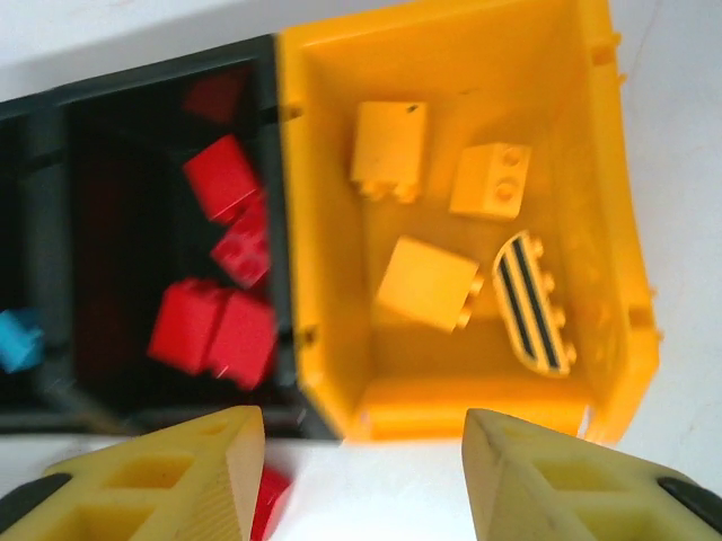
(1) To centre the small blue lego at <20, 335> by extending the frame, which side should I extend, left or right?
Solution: left
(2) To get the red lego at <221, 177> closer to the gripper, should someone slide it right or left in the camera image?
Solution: right
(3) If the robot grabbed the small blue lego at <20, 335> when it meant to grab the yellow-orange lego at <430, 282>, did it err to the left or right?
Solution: left
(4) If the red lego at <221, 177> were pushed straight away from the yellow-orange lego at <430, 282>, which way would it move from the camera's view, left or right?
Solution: left
